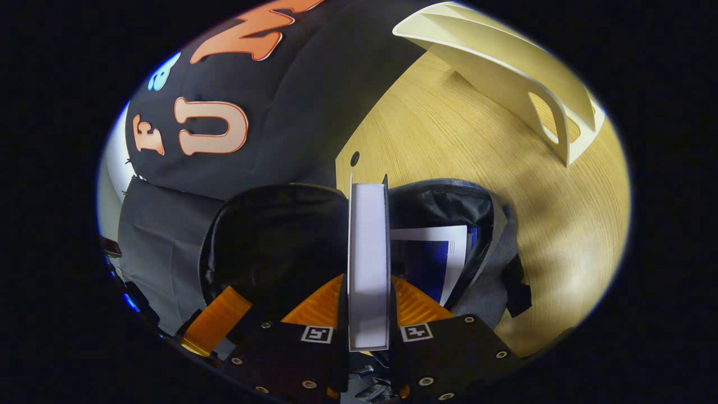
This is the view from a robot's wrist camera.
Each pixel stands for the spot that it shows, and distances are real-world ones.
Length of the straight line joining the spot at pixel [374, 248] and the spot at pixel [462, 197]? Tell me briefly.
~10.8 cm

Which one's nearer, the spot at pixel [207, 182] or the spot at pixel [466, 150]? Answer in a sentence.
The spot at pixel [466, 150] sits closer.

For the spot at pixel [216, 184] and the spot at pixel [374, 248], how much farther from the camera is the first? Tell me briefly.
By about 51.2 cm.

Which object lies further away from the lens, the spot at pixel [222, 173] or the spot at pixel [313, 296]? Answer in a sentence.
The farther one is the spot at pixel [222, 173].

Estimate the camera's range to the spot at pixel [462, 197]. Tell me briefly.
Maybe 16.2 cm.

